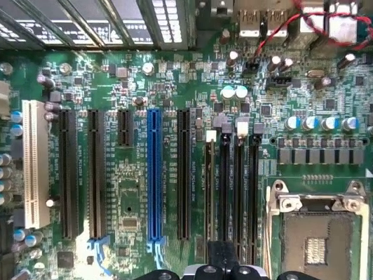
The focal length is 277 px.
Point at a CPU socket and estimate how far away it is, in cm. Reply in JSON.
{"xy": [318, 238], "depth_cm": 19.7}
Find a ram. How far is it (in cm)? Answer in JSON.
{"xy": [208, 196], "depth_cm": 19.4}
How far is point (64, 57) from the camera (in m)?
0.190
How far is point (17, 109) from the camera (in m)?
0.191
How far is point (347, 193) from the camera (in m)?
0.197
